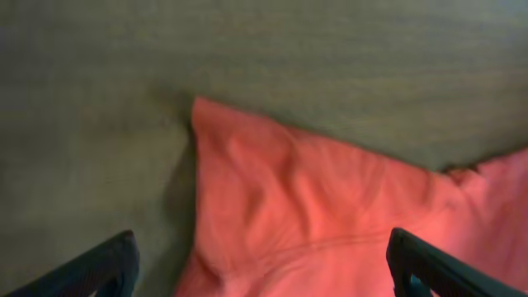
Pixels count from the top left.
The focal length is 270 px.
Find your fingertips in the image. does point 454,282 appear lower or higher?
lower

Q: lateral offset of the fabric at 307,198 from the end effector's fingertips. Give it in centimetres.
right 2.9 centimetres

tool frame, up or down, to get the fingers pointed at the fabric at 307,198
down

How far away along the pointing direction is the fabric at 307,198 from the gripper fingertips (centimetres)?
7.7 centimetres

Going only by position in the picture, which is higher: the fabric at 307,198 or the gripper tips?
the fabric at 307,198

